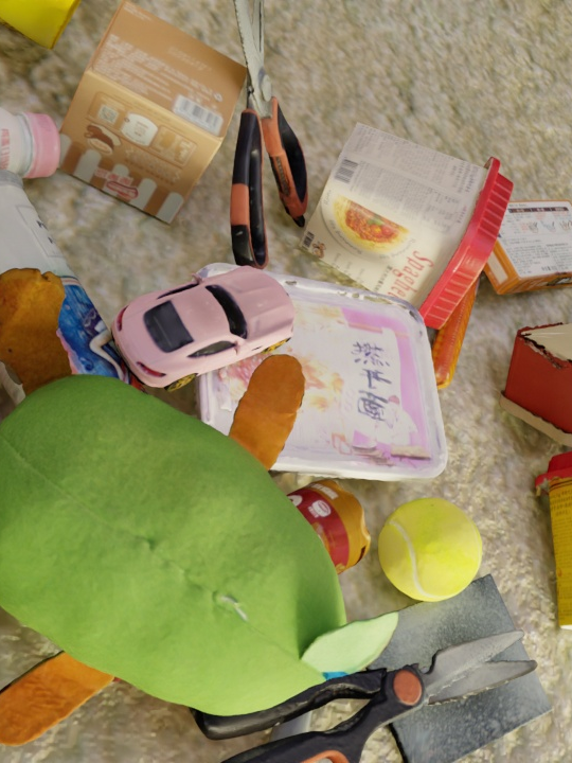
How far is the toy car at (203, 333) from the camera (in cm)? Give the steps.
Edge pixels: (119, 353), (289, 296)
Actual span ≈ 10.4 cm
Span in pixels = sqrt((289 - 119)^2 + (353 - 296)^2) = 179 px
Focal length ≈ 970 px
Depth = focal length * actual span / span in pixels = 970 * 10.4 / 179 = 56.4 cm
